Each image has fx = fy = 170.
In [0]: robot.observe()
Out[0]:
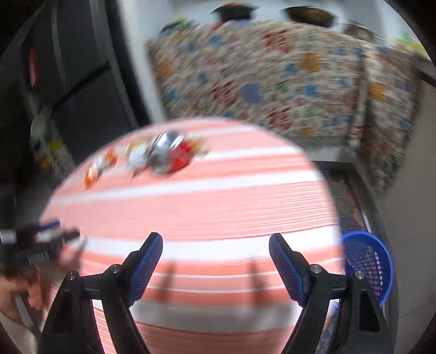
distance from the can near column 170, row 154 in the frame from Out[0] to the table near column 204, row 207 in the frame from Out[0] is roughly 10.8 cm
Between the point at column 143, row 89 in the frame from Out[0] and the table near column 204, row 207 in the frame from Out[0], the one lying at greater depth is the point at column 143, row 89 in the frame from Out[0].
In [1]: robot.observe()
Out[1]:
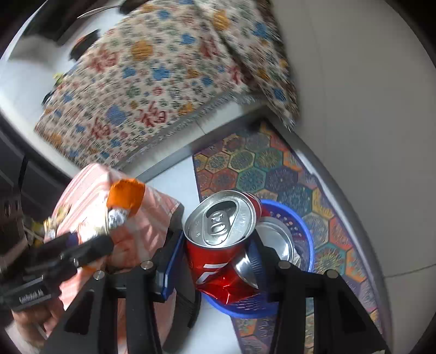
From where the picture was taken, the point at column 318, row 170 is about 56.1 cm away.
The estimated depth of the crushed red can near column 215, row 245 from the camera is 9.8 cm.
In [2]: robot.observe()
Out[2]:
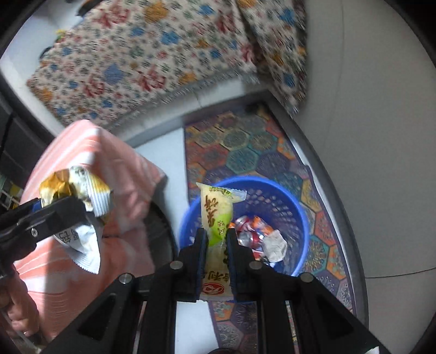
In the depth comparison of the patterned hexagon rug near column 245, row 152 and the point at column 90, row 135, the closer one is the point at column 90, row 135.
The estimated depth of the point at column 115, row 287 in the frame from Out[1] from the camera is 5.8 cm.
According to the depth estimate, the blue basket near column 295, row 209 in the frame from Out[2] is 29.2 cm from the camera.
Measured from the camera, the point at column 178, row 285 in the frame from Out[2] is 6.7 cm away.
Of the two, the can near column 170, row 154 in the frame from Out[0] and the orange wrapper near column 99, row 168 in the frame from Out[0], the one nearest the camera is the can.
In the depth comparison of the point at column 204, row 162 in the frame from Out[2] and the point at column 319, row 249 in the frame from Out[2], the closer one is the point at column 319, row 249 in the frame from Out[2].
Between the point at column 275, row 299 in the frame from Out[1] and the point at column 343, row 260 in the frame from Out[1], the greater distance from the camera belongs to the point at column 343, row 260 in the frame from Out[1].
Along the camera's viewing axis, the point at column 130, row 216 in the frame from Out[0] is 24.2 cm out.
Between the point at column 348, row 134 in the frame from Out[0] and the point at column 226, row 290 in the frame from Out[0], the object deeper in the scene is the point at column 348, row 134 in the frame from Out[0].
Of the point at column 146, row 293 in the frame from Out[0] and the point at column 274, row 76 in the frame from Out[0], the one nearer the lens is the point at column 146, row 293 in the frame from Out[0].
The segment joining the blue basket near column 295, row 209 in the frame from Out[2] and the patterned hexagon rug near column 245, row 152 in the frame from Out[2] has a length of 43.6 cm.
